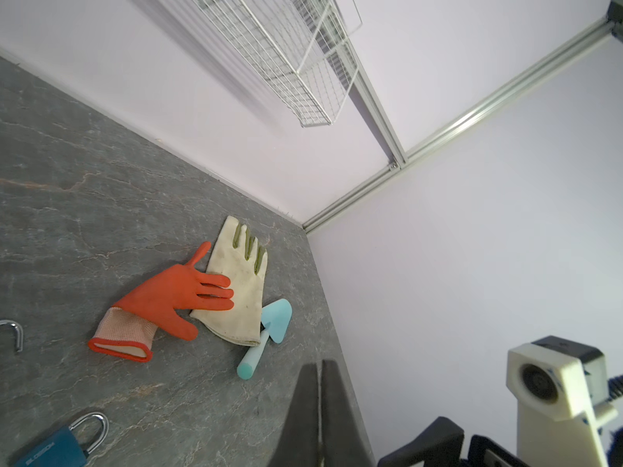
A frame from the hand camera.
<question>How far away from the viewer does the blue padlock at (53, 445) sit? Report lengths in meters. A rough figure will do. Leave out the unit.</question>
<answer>0.22</answer>
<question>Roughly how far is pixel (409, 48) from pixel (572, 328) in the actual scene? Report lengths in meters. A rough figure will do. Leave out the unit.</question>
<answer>0.64</answer>
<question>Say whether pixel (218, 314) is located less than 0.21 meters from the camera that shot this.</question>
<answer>No</answer>
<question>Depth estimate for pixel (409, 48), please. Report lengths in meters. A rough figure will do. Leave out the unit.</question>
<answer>0.54</answer>
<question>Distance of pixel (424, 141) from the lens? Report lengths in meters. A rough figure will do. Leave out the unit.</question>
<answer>0.80</answer>
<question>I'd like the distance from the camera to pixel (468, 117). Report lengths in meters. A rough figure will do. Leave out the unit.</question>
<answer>0.76</answer>
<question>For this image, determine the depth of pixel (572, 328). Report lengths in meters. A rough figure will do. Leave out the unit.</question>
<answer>0.54</answer>
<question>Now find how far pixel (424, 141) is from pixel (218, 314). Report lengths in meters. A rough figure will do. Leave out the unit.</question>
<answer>0.73</answer>
